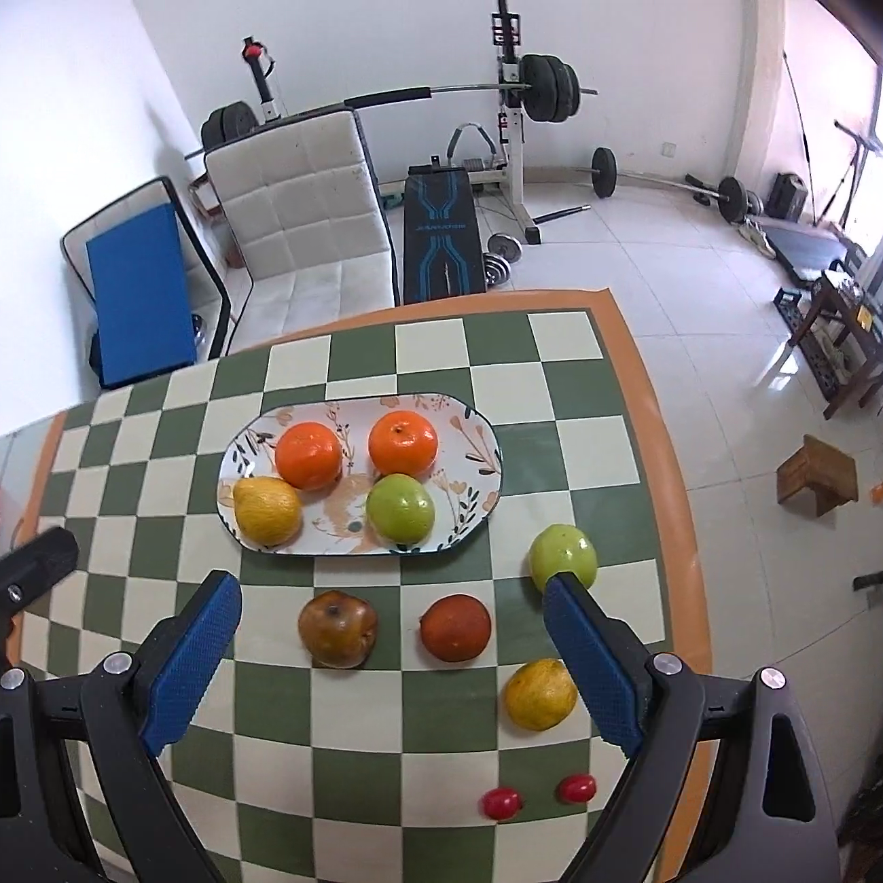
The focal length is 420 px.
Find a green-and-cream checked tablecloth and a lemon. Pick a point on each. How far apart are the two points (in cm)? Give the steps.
Green-and-cream checked tablecloth: at (367, 734), depth ≈ 30.2 cm
Lemon: at (266, 511), depth ≈ 33.8 cm
Offset in the image plane ≈ 20.8 cm
Depth offset = 33.8 - 30.2 = 3.6 cm
Straight-line distance = √(offset in the image plane² + depth offset²) = √(20.8² + 3.6²) = 21.1 cm
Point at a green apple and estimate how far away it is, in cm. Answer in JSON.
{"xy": [401, 507], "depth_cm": 32.9}
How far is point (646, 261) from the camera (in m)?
1.43
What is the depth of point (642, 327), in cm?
128.3
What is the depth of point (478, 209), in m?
1.76
